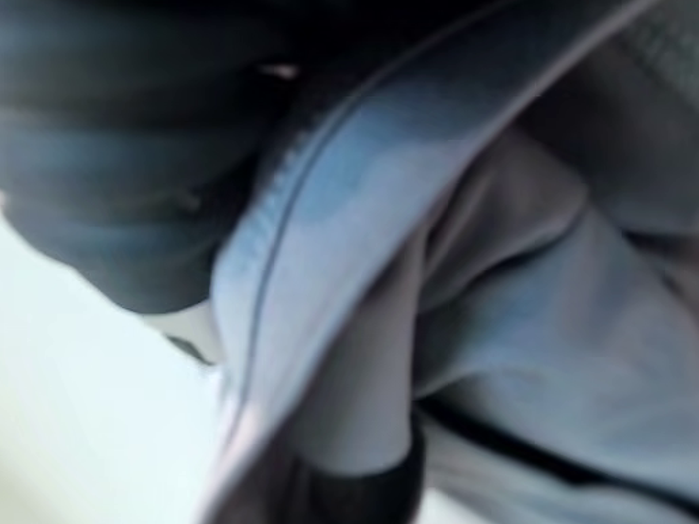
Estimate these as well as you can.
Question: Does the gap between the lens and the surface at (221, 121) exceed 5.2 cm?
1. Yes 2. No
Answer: 1

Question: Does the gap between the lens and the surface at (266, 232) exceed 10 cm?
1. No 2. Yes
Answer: 1

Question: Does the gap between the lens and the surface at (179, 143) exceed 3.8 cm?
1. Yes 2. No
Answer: 1

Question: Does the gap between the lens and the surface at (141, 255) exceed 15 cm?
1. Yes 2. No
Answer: 2

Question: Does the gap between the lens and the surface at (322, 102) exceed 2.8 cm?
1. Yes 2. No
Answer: 1

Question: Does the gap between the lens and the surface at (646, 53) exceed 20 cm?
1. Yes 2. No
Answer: 2

